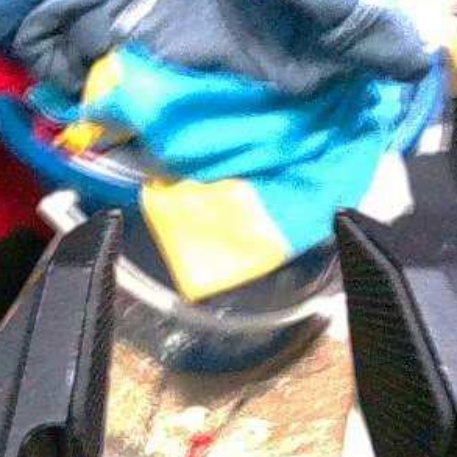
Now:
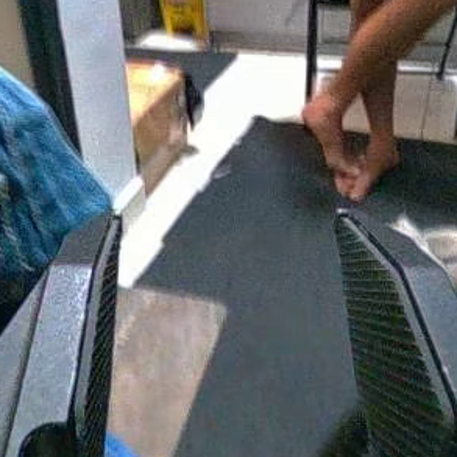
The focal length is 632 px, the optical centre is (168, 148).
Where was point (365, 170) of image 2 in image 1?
out of view
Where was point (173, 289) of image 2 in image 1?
hidden
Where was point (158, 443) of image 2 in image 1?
hidden
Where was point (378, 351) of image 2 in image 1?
on the gripper
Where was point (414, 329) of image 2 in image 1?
on the gripper
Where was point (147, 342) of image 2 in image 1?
hidden
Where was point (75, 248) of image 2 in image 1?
on the gripper
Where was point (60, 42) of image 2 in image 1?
out of view
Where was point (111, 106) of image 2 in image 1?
out of view
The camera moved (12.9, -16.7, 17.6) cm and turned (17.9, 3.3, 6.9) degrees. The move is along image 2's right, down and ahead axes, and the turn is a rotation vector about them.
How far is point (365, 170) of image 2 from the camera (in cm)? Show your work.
In image 1: out of view, so can't triangulate
Depth ≈ 139.7 cm
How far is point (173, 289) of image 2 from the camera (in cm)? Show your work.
In image 1: hidden, so can't triangulate
Depth ≈ 116.8 cm
